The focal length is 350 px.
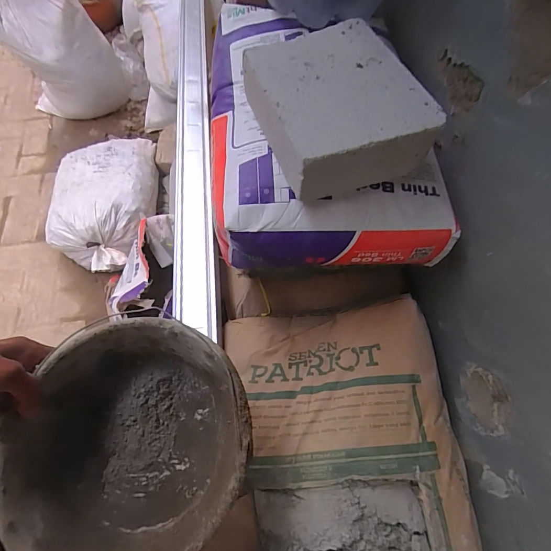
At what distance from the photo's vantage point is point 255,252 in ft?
1.60

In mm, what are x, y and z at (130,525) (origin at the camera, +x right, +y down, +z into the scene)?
(-163, 281, 394)

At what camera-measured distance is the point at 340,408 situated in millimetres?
495

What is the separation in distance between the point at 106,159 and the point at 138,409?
1011mm

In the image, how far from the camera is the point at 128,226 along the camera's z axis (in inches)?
42.85

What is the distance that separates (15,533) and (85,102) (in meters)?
1.61

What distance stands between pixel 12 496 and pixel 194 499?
18.0 cm

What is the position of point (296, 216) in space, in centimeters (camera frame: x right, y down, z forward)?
(2.8, -8.0, 47.2)

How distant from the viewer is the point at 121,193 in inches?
44.16

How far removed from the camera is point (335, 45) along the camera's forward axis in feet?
1.59

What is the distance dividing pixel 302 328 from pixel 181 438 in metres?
0.27

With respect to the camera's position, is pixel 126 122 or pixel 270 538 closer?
pixel 270 538

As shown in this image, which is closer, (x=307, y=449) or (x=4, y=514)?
(x=4, y=514)

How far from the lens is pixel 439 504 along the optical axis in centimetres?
44.4

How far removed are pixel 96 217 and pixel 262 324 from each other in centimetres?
72.2

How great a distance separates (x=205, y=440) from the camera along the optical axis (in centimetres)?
43.5

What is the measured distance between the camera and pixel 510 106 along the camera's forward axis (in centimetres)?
44.0

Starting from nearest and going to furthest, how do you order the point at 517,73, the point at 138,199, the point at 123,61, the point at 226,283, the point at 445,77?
1. the point at 517,73
2. the point at 445,77
3. the point at 226,283
4. the point at 138,199
5. the point at 123,61

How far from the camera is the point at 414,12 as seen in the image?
2.143 feet

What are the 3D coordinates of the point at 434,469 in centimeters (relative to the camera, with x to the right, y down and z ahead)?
(20.9, 25.4, 46.0)

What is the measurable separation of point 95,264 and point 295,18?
821 millimetres

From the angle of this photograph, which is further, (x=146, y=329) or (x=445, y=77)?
(x=445, y=77)

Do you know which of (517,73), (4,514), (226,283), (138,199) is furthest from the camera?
(138,199)
